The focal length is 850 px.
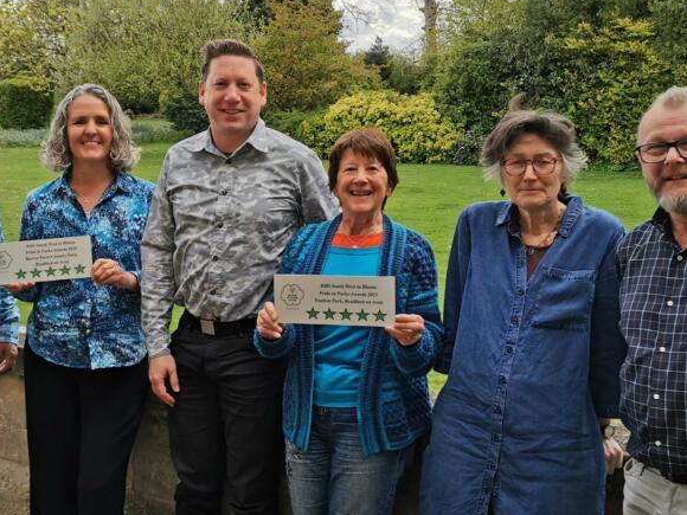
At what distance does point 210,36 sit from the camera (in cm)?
2511

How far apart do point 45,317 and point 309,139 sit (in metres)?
19.6

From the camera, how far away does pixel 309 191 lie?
309cm

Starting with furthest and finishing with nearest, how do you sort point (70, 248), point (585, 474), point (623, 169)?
point (623, 169) → point (70, 248) → point (585, 474)

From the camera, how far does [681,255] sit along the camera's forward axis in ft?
7.62

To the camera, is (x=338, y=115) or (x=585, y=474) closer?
(x=585, y=474)

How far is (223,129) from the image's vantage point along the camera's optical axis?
120 inches

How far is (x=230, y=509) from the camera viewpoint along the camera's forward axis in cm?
346

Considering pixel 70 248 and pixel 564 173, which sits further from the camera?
pixel 70 248

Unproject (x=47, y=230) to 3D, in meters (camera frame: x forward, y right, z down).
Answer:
(3.20, -1.12, -0.10)

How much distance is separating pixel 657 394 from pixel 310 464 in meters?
1.08

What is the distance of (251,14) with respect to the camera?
101 feet

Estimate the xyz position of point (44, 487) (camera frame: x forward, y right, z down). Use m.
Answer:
(3.25, -1.16, 0.89)

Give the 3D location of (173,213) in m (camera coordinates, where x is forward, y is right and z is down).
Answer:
(3.11, -0.63, -0.16)

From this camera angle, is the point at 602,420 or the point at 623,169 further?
the point at 623,169

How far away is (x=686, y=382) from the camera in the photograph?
87.4 inches

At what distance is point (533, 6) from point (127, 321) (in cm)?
1895

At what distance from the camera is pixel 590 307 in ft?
7.95

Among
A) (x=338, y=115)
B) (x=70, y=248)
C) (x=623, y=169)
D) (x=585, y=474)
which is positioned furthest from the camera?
(x=338, y=115)

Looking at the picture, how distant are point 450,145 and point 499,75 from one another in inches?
85.5

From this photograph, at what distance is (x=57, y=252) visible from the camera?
3062 millimetres

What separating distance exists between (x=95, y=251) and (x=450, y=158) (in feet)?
58.2

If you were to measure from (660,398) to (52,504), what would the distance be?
7.48 ft
